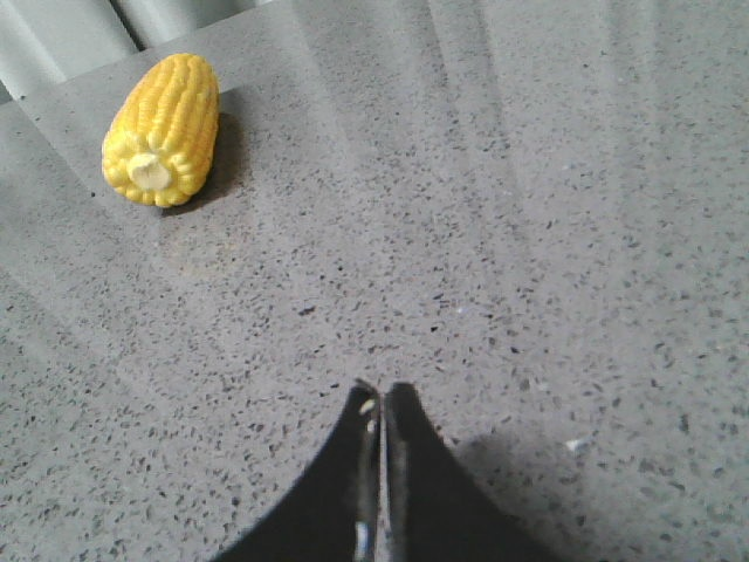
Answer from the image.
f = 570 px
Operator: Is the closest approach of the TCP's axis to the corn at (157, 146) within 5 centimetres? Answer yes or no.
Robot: No
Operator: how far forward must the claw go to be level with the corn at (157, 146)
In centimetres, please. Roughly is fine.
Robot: 18 centimetres
